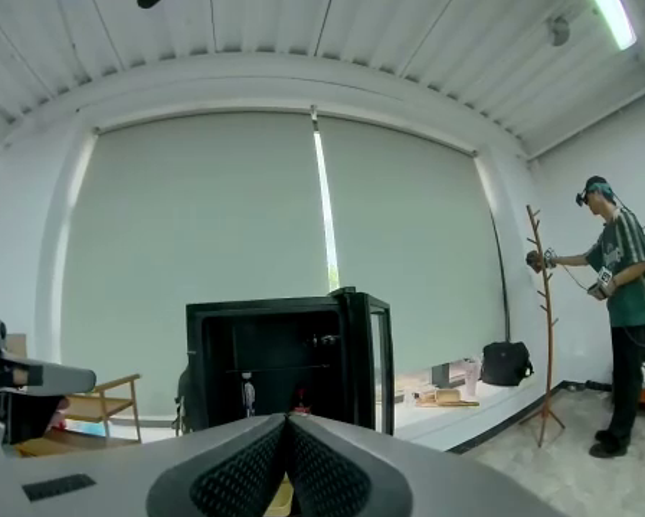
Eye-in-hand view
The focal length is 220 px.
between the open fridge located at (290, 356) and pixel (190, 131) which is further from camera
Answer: Pixel (190, 131) lies farther out.
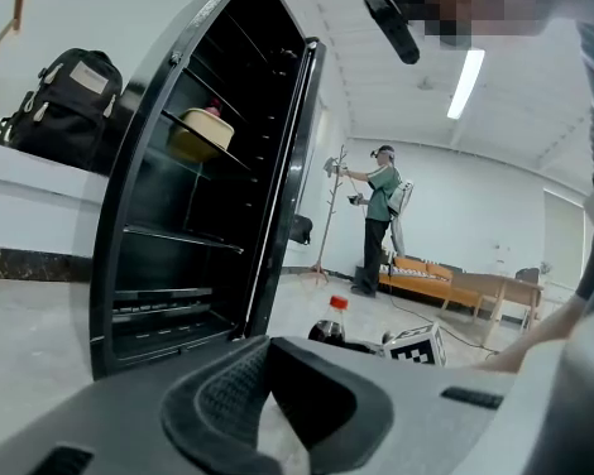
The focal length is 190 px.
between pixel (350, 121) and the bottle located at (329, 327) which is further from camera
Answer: Pixel (350, 121) lies farther out.
